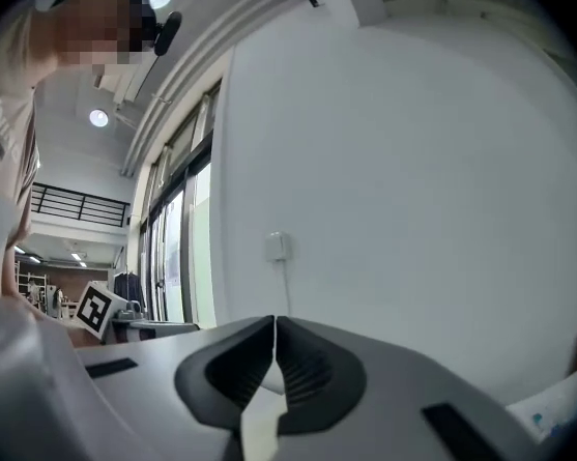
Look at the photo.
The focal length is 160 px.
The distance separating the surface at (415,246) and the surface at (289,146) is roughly 54.7 centimeters.
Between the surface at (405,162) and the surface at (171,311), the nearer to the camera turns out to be the surface at (405,162).
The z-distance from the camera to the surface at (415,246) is 32.9 centimeters.
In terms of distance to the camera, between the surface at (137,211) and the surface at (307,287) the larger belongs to the surface at (137,211).
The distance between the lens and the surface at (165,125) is 241.9 centimeters.
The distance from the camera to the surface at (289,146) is 58.8 centimeters.
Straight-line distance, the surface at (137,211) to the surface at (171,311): 280.7 centimeters.
